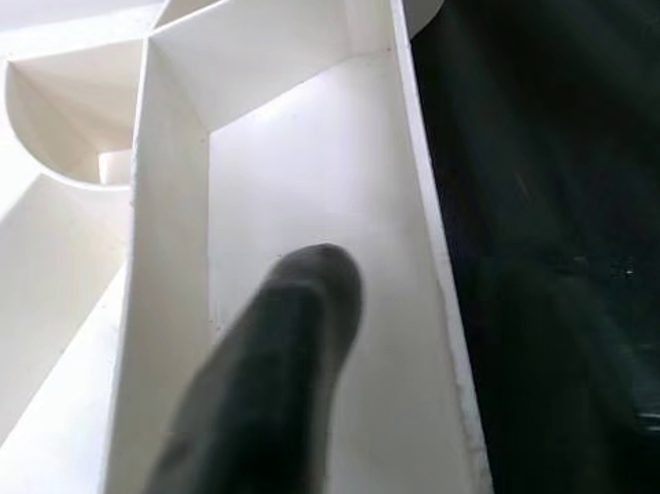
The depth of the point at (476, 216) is 13.2 cm.
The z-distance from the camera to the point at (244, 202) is 15.6 cm.
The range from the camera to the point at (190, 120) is 16.5 cm.
